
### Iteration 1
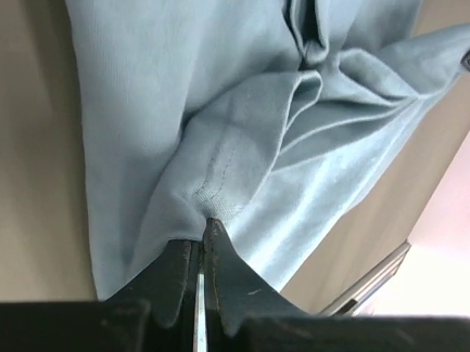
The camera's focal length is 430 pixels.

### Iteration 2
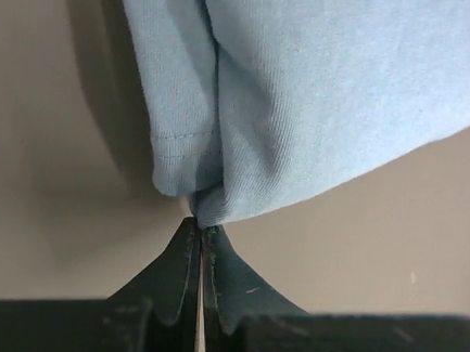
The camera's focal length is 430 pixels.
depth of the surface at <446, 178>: 257 mm
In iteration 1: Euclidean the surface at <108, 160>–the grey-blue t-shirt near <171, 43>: 45 mm
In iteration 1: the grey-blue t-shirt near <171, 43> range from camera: 134 mm
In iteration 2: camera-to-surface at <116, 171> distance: 136 mm
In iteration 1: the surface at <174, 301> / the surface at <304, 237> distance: 180 mm
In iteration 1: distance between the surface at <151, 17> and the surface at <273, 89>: 59 mm
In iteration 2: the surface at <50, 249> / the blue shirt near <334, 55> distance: 104 mm
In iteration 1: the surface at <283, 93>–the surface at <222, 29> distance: 34 mm
